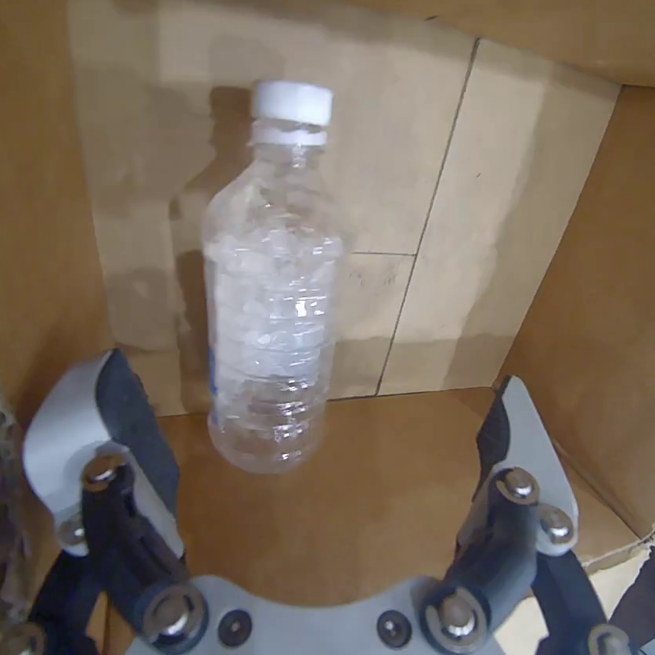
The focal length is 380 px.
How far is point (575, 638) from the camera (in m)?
0.06
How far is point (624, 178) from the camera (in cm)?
21.3
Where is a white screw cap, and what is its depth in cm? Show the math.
Location: (289, 101)
Edges: (253, 97), (331, 106)
Apparent size = √((331 − 253)² + (106 − 97)²) = 79 px
Actual size ≈ 2.9 cm
Distance = focal length × actual size / apparent size = 380 × 2.9 / 79 = 13.9 cm
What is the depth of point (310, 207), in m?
0.16
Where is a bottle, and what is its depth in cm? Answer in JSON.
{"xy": [275, 250], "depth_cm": 15.3}
